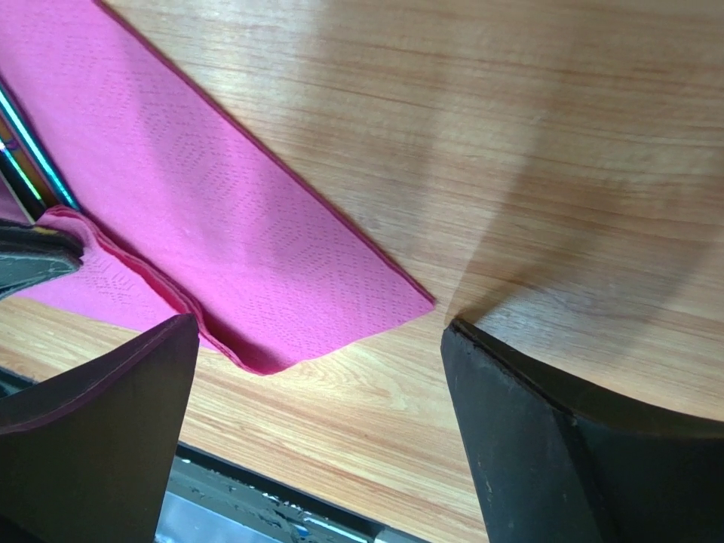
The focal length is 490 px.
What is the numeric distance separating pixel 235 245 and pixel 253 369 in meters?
0.071

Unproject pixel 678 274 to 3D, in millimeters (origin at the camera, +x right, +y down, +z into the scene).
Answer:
(70, 1, 113)

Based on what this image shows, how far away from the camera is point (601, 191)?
0.104 metres

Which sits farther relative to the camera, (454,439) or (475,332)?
(454,439)

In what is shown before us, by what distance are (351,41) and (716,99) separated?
0.065 meters

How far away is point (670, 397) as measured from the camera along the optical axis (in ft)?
0.470

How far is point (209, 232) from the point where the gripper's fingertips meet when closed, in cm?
4.9

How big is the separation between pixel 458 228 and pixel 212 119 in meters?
0.069

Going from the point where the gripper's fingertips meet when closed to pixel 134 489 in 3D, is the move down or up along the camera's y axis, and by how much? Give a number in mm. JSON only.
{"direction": "down", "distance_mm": 29}

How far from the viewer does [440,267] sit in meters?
0.135

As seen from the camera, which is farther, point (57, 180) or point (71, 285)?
point (71, 285)

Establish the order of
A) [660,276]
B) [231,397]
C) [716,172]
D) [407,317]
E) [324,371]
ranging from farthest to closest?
[231,397]
[324,371]
[407,317]
[660,276]
[716,172]

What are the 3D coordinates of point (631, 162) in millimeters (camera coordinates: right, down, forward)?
(52, -21, 98)

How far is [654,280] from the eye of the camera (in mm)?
116

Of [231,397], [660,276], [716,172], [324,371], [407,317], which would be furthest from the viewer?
[231,397]

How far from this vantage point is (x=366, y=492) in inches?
11.39

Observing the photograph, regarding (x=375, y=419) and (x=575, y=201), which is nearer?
(x=575, y=201)

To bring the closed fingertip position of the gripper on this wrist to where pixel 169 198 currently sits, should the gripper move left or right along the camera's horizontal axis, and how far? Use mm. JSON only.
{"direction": "left", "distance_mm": 49}

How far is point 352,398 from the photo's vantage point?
20.9cm

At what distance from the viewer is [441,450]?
21.6 centimetres

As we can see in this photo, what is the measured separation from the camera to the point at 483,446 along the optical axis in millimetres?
122

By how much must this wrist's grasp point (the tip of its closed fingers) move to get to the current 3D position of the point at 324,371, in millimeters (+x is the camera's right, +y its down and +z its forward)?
(-3, 24, 50)

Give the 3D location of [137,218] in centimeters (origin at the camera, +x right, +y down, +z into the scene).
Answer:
(-7.9, -1.9, 16.5)

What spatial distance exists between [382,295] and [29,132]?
126mm

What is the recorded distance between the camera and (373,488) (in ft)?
0.915

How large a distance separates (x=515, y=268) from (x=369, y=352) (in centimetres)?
7.0

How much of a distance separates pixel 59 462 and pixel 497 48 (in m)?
0.102
